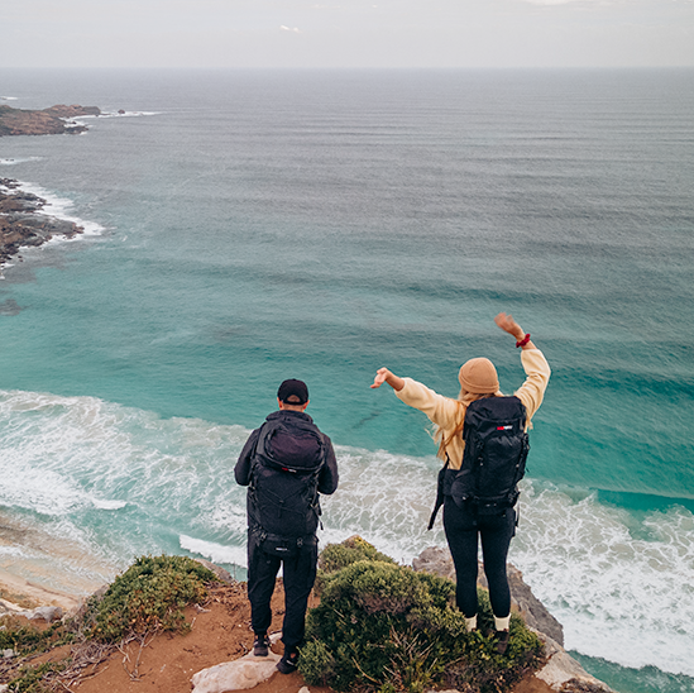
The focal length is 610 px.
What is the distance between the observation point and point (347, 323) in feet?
112

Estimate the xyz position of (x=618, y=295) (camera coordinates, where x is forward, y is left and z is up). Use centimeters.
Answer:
(3633, -1634, 307)

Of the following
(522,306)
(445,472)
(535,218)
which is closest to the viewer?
(445,472)

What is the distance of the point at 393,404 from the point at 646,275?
72.2 feet

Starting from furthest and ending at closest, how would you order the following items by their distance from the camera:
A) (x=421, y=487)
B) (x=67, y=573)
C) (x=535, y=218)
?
(x=535, y=218)
(x=421, y=487)
(x=67, y=573)

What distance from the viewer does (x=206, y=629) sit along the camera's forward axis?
7922 mm

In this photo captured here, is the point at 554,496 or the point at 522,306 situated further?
the point at 522,306

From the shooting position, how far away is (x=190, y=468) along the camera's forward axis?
2326cm

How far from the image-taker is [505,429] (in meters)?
5.09

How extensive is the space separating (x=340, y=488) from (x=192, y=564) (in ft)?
43.0

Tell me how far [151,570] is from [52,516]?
45.7 ft

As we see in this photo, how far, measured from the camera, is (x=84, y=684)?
6739 millimetres

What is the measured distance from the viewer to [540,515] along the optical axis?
20481mm

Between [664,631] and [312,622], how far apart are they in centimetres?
1367

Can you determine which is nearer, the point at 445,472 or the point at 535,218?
the point at 445,472

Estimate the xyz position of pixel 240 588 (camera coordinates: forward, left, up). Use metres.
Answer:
(9.17, 1.60, -3.66)

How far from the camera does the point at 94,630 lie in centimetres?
786

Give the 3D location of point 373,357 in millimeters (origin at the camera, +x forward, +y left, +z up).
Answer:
(30462, -1341, -546)

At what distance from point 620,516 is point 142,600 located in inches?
679

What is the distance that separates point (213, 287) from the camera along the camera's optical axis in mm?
39803

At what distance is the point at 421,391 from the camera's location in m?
5.12

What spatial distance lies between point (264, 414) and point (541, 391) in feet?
72.4
